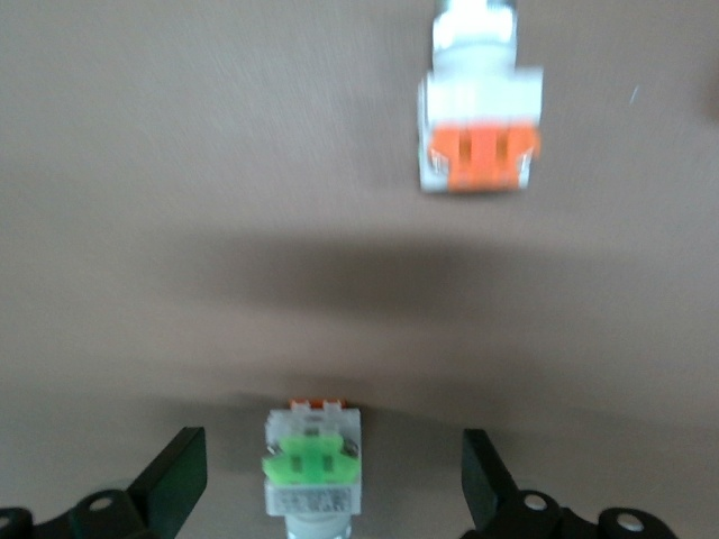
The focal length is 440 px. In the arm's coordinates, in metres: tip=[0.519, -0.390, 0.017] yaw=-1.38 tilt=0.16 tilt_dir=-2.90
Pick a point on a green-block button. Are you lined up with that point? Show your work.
Green-block button: at (311, 477)
Where the gripper would land: (335, 437)
Error right in the picture ≈ -0.010 m
Error up in the picture ≈ -0.015 m
Picture right, in the arm's axes = (cos(yaw), sin(yaw)) = (cos(-1.38), sin(-1.38)) = (0.190, -0.982)
Picture up, in the arm's axes = (-sin(yaw), cos(yaw)) = (0.982, 0.190)
Move = error right * picture right + error up * picture up = -0.010 * (0.190, -0.982) + (-0.015) * (0.982, 0.190) = (-0.017, 0.007) m
Target = tip + move = (0.519, -0.390) + (-0.017, 0.007) = (0.502, -0.383) m
Length of the move = sqrt((-0.017)^2 + 0.007^2) = 0.018 m
Lined up (within 0.02 m)? 0.018 < 0.02, so yes
